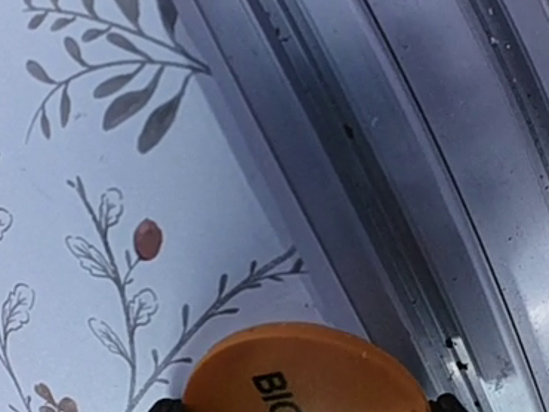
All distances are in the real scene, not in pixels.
what is distance between the point at (45, 144) and the point at (225, 30)
Tell me briefly. Around 0.041 metres, point to point.
Could you estimate how far the point at (45, 144) is from the camera? Tell me briefly. 0.089 metres.
The point at (437, 65) is how far from the camera? Answer in a sentence. The camera is 0.111 metres from the point at (437, 65).
What's the depth of the point at (261, 138) in this frame? Answer in a sentence. It's 0.087 metres away.
Guess how far the point at (465, 286) is from the lens. Answer in a sentence. The depth is 0.095 metres.
Not the pixel distance, the real one: how far is the point at (187, 403) from the point at (8, 226)? Tell me briefly. Best guess: 0.052 metres.
Kindly provide the distance between the point at (437, 65) and the point at (261, 138). Answer in a sentence. I'd say 0.052 metres.
